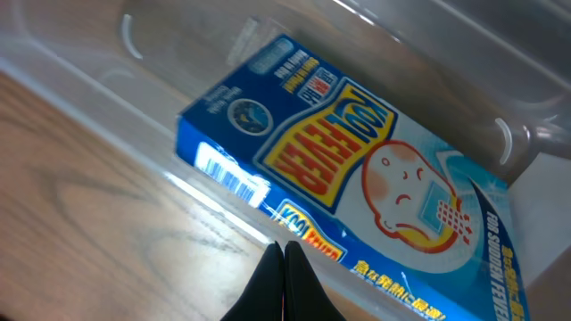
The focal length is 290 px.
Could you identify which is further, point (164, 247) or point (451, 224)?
point (164, 247)

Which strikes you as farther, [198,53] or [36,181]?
[36,181]

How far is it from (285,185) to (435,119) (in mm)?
129

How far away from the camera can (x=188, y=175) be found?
0.226 metres

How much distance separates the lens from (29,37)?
221 millimetres

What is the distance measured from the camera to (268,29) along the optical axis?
0.197m

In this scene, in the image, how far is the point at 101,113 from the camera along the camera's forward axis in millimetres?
226

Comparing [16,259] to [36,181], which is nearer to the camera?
[36,181]

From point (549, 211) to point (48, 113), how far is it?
1.248ft

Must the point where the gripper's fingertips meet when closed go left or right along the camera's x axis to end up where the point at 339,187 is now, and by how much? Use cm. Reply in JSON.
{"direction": "right", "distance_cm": 2.6}

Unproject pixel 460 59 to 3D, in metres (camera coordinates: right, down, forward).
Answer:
(0.115, -0.065, 0.185)

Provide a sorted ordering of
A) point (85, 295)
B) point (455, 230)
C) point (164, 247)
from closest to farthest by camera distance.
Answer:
point (455, 230), point (164, 247), point (85, 295)

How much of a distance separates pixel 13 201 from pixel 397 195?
31.5cm

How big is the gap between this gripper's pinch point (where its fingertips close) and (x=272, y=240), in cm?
13.6

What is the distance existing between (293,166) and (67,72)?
0.680ft

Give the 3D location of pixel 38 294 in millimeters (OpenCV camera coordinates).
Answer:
(-231, 128, 271)

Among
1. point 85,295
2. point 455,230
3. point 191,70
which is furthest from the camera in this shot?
point 85,295

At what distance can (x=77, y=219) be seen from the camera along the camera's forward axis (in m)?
0.249

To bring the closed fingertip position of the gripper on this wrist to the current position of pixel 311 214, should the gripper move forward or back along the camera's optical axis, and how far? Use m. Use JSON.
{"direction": "forward", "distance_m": 0.027}

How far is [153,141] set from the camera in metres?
0.224

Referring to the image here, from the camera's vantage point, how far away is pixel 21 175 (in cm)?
24.7

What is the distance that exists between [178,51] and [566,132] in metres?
0.266

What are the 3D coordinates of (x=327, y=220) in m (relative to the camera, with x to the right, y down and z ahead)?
(0.019, 0.026, 0.121)

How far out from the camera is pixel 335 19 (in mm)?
190

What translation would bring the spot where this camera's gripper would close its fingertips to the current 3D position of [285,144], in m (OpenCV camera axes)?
(0.002, -0.042, 0.042)

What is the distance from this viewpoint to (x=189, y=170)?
8.87 inches

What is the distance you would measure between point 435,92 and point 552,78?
0.228 feet
